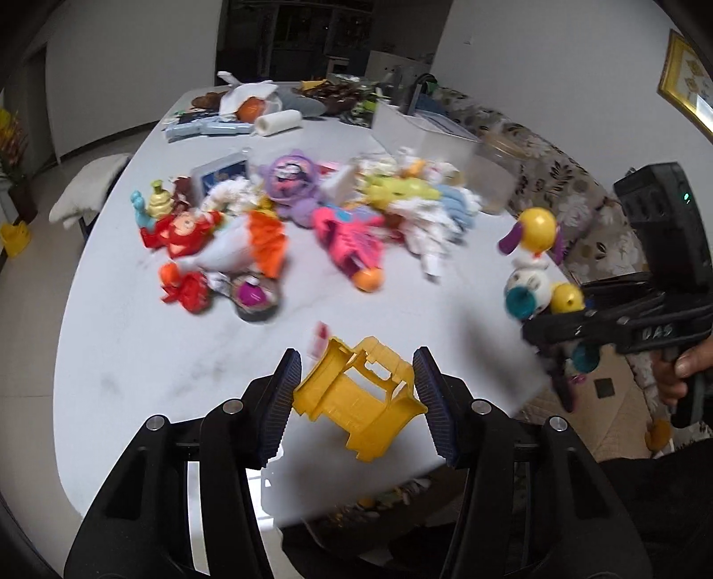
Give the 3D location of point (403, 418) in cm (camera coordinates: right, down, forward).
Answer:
(1.7, 5.0, 9.8)

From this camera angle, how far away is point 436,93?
170.4 centimetres

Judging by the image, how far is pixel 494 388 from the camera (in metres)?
0.25

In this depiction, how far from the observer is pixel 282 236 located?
26.7 cm

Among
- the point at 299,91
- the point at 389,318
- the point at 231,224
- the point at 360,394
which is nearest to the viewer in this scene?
the point at 360,394

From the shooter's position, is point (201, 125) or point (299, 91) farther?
point (299, 91)

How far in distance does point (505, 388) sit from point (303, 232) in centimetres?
30.1

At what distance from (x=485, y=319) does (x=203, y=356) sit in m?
0.31

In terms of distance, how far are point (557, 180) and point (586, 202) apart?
205mm

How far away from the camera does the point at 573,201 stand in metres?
1.00

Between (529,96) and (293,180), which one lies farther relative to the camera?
(529,96)

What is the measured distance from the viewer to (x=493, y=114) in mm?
1345

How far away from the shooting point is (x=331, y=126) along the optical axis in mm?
633

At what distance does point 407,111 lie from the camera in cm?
51.8

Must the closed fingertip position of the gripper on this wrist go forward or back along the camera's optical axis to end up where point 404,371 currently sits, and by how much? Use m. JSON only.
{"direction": "back", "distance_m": 0.021}

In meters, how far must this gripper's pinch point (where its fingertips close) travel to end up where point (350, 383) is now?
0.03

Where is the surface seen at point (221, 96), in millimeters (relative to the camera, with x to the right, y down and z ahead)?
(-370, -518, 534)

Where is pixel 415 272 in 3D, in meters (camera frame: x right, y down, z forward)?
(0.069, -0.020, 0.332)

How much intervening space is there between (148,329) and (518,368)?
40.0cm

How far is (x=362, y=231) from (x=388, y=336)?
122mm

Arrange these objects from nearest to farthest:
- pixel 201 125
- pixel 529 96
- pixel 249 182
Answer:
pixel 249 182, pixel 201 125, pixel 529 96

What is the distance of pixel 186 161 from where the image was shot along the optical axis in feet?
1.36

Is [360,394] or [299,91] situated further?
[299,91]

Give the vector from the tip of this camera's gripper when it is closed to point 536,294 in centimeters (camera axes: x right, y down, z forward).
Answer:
(11.2, -3.2, 1.6)

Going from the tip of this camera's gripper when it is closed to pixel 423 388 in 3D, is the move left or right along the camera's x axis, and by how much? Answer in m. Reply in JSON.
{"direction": "right", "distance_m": 0.025}

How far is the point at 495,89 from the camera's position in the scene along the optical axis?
4.474ft

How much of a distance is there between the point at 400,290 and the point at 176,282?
240 mm
